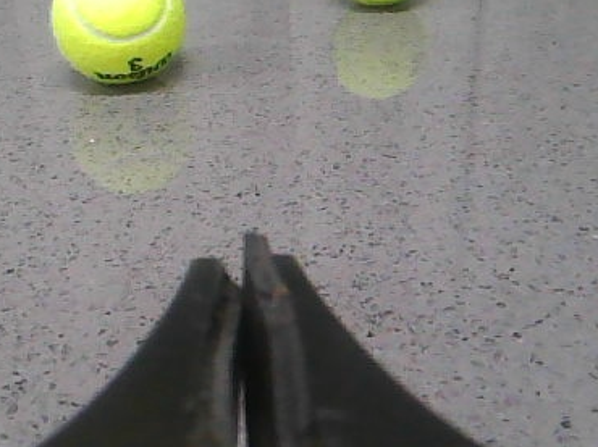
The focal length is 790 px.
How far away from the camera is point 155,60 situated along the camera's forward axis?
1.333 feet

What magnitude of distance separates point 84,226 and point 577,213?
0.183 metres

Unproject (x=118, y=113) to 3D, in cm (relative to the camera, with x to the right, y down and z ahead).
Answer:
(-9.1, -5.5, 39.3)

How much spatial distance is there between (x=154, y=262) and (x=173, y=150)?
0.289 ft

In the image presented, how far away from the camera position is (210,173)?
336mm

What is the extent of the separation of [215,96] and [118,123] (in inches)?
2.16

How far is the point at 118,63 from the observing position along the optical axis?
0.396 m

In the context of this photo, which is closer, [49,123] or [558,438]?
[558,438]

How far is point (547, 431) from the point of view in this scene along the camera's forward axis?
21.4 centimetres

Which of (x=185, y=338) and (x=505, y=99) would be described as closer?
(x=185, y=338)

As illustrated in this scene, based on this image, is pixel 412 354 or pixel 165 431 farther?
pixel 412 354

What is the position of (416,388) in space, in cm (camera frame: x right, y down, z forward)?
(3.2, 4.4, 22.7)

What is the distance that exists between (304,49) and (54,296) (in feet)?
0.831

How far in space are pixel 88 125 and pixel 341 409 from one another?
331 mm

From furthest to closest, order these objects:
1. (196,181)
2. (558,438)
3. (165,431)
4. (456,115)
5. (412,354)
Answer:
(456,115) → (196,181) → (412,354) → (558,438) → (165,431)

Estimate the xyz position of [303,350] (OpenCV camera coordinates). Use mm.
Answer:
(0, 14, 88)

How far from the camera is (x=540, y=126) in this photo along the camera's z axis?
36.5 centimetres

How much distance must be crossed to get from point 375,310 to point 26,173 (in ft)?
0.567

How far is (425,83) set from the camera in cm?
41.3

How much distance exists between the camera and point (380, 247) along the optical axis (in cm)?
28.6

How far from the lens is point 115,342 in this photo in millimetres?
243

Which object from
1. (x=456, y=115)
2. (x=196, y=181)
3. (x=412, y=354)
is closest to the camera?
(x=412, y=354)

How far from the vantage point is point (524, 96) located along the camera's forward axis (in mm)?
394
